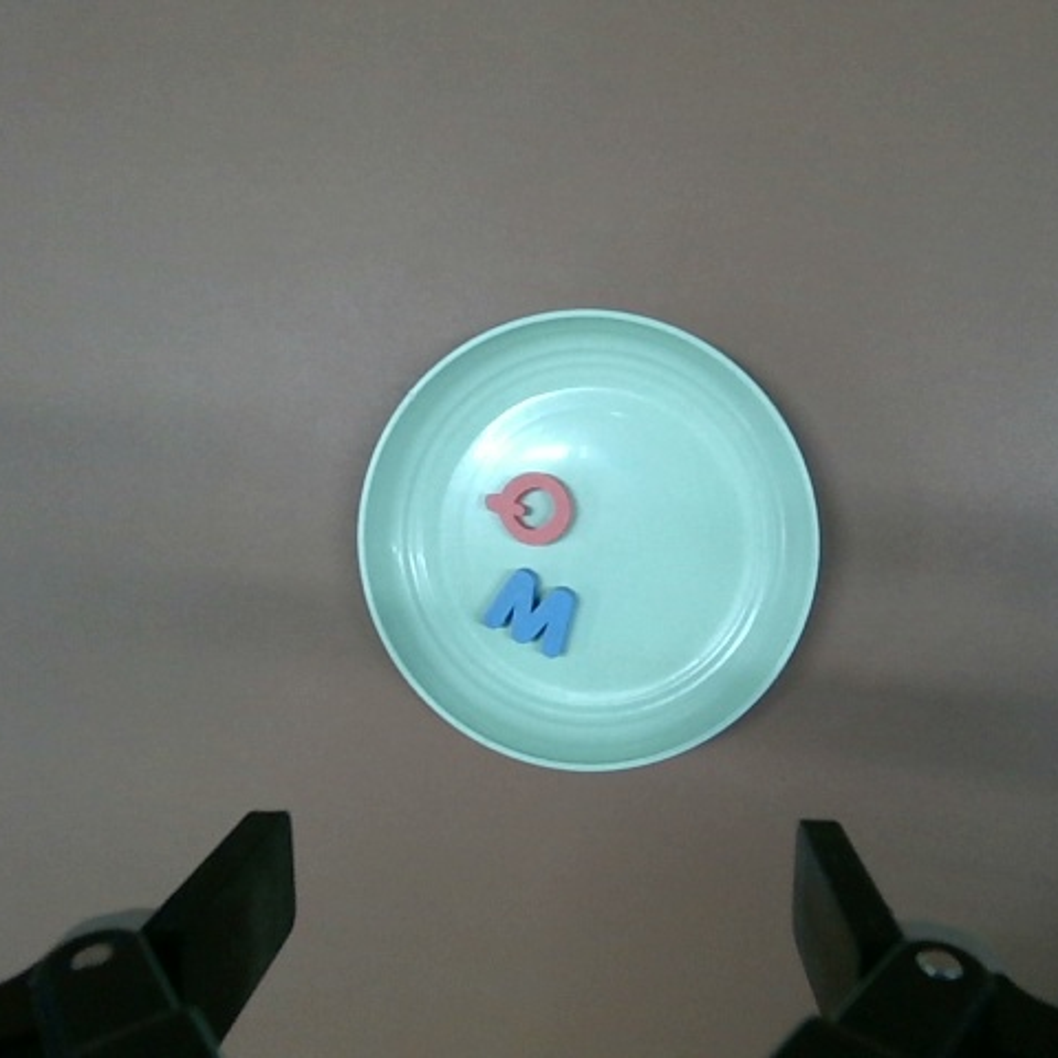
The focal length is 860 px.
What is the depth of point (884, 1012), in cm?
9.4
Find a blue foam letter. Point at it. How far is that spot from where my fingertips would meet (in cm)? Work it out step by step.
Where the fingertips would meet: pixel (546, 861), depth ≈ 16.4 cm
Blue foam letter: pixel (536, 618), depth ≈ 38.7 cm
Ahead = object depth - fingertip depth = 38.7 - 16.4 = 22.3 cm
Right of the fingertips ≈ -1.8 cm
Down from the fingertips ≈ -2.6 cm
Total distance = sqrt(ahead^2 + right^2 + down^2) = sqrt(22.3^2 + (-1.8)^2 + (-2.6)^2) = 22.5 cm
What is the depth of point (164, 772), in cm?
42.6
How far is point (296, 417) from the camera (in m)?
0.401
